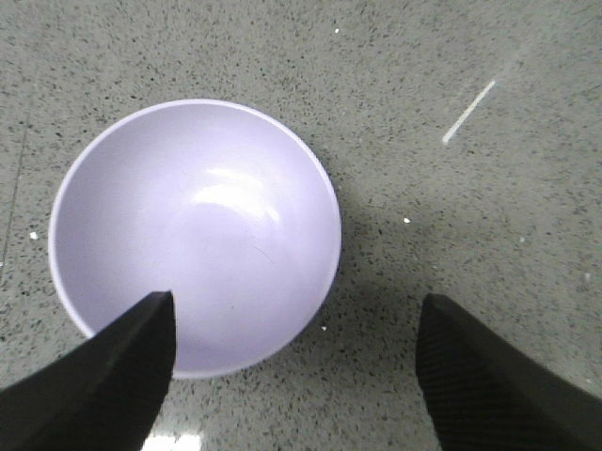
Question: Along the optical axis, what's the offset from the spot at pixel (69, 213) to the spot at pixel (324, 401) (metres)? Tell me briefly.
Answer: Around 0.038 m, I think.

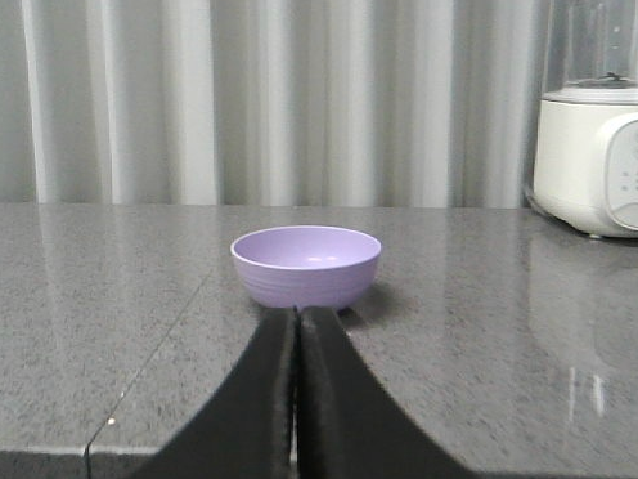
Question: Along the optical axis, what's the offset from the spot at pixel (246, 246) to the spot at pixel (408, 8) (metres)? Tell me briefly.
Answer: Around 0.333 m, I think.

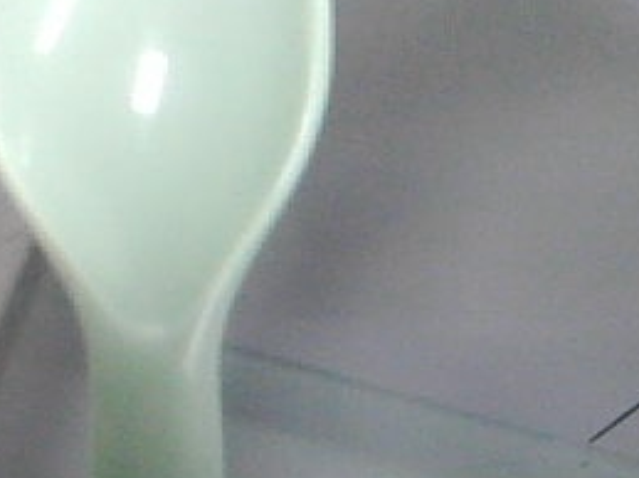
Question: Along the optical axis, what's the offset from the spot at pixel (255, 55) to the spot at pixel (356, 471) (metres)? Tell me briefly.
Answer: Around 1.080 m, I think.

